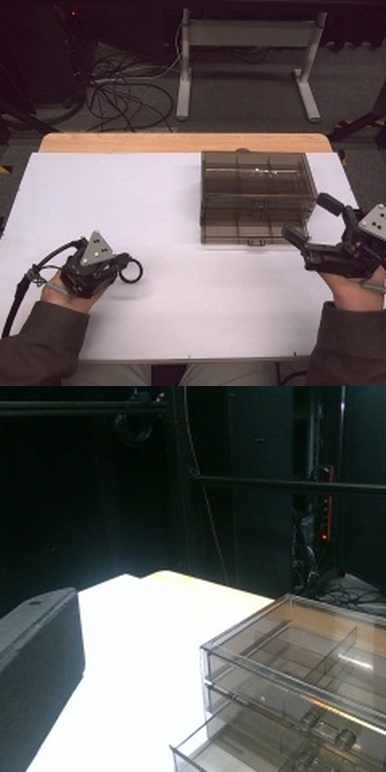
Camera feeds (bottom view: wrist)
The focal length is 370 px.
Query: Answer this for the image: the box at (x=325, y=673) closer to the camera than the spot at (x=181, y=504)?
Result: Yes
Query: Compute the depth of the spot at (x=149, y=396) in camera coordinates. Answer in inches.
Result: Maybe 54.4 inches.
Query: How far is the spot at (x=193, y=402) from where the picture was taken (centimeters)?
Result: Maybe 153.0 centimeters.
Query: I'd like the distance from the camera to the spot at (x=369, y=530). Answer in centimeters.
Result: It's 188.7 centimeters away.
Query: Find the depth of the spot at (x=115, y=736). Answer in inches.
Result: Maybe 14.0 inches.
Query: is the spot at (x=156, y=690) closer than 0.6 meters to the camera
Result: Yes
